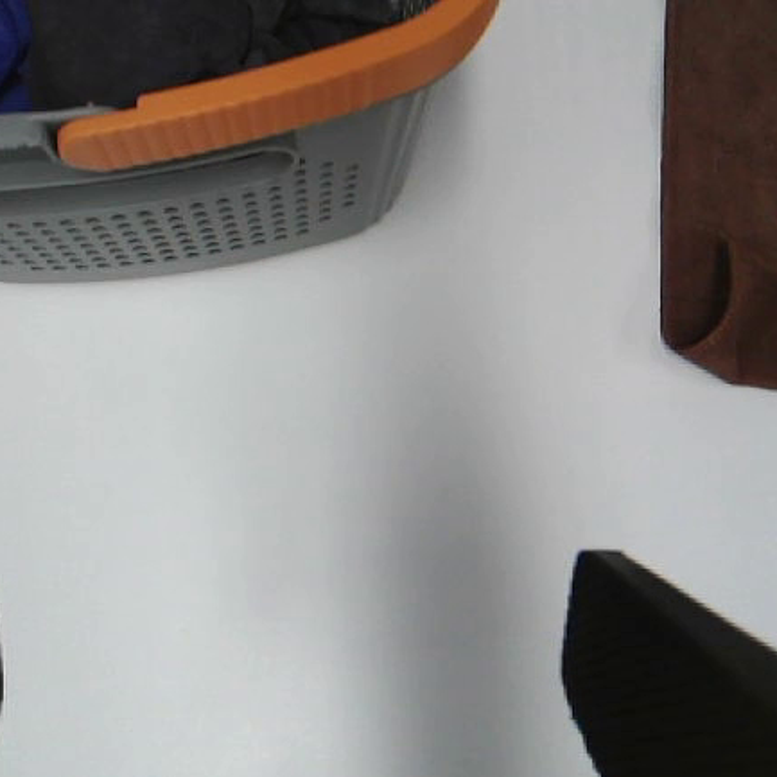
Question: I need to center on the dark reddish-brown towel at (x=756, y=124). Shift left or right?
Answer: Looks like right.

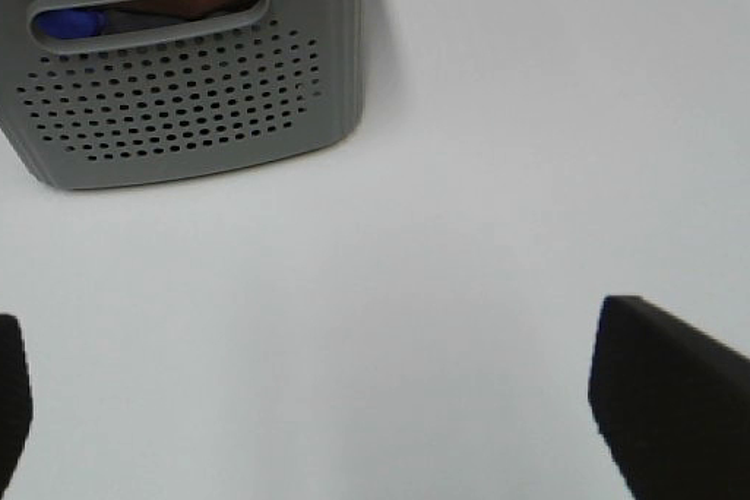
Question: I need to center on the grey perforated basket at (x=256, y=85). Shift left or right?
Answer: Looks like left.

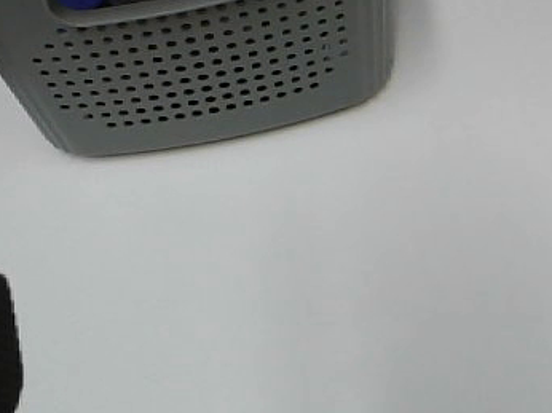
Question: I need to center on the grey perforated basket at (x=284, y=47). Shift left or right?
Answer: Looks like left.

